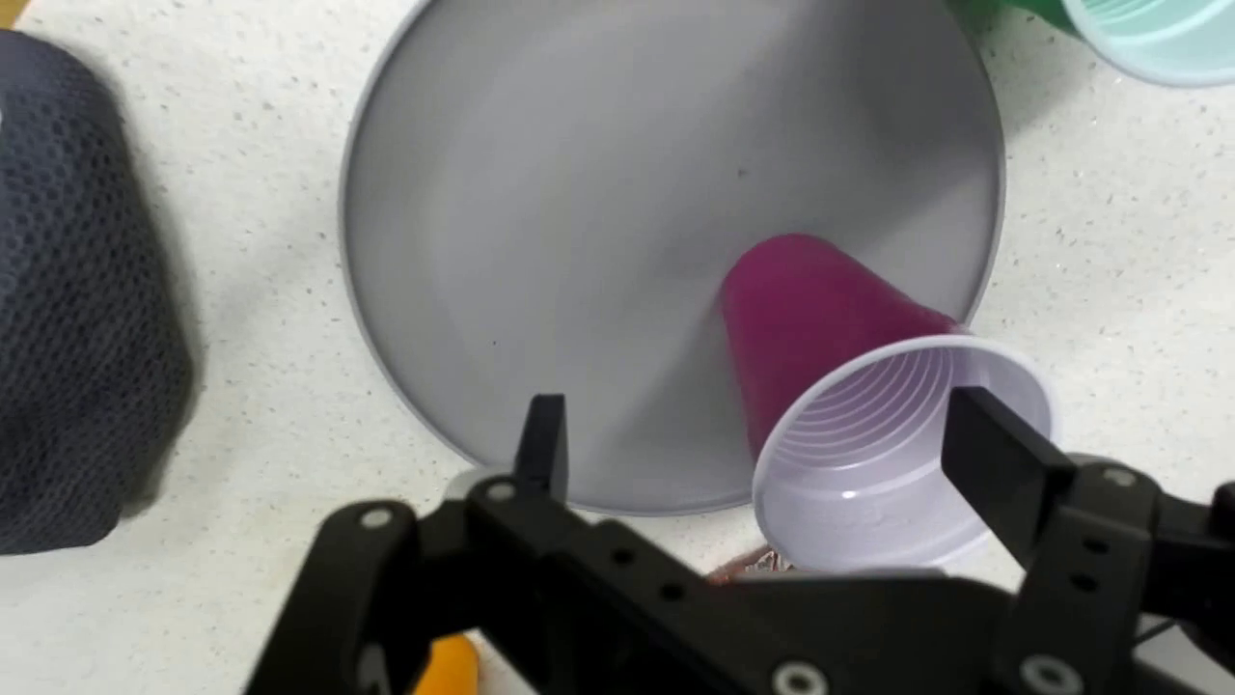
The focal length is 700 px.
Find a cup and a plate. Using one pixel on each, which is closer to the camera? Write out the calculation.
Cup: at (855, 358), depth ≈ 19.2 cm
Plate: at (598, 138), depth ≈ 27.3 cm
Compare the depths: 19.2 < 27.3
Answer: cup
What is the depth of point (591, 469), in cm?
34.9
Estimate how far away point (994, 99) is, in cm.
26.5
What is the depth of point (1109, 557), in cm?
8.7
